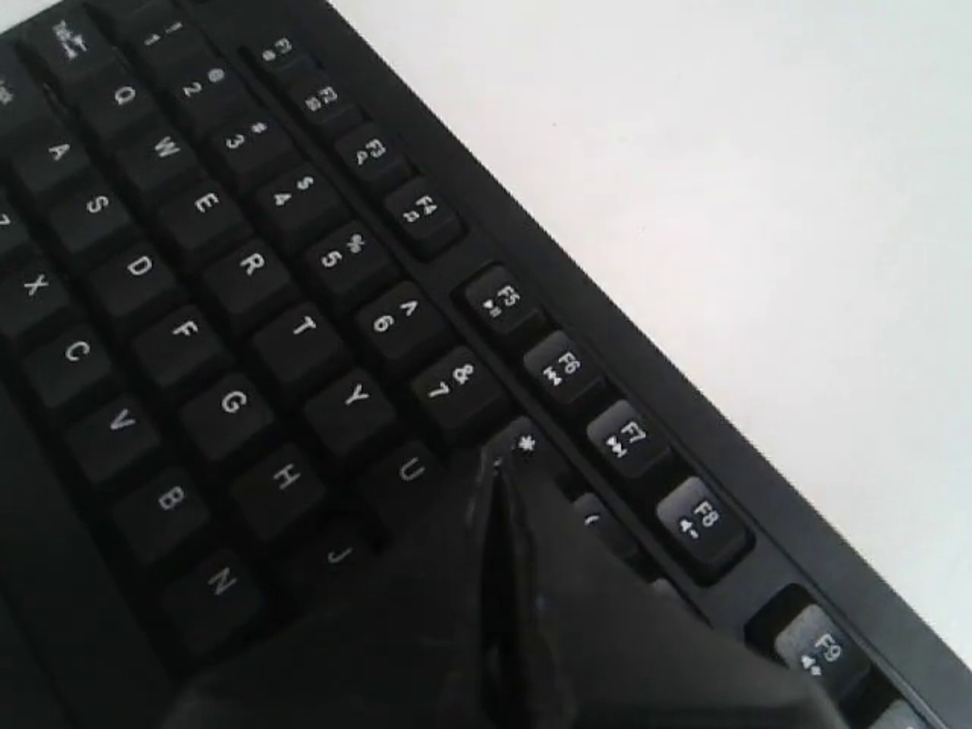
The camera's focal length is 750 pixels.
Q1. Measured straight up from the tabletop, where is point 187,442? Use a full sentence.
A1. Point 187,442 is 0.8 inches above the tabletop.

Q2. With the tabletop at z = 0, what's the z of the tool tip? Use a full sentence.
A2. To bring its tips level with the tabletop, the hand must descend 1.5 inches.

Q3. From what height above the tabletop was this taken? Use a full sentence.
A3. The camera is 6.4 inches above the tabletop.

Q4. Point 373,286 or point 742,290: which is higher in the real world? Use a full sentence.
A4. The one that's higher is point 373,286.

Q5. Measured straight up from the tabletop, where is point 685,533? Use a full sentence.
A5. Relative to the tabletop, the height of point 685,533 is 1.0 inches.

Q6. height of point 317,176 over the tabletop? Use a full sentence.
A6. Relative to the tabletop, the height of point 317,176 is 0.9 inches.

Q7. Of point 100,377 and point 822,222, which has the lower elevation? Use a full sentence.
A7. Of point 100,377 and point 822,222, point 822,222 is lower.

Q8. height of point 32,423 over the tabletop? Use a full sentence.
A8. Relative to the tabletop, the height of point 32,423 is 0.7 inches.

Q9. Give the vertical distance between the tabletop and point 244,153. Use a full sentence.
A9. Point 244,153 is 0.9 inches above the tabletop.

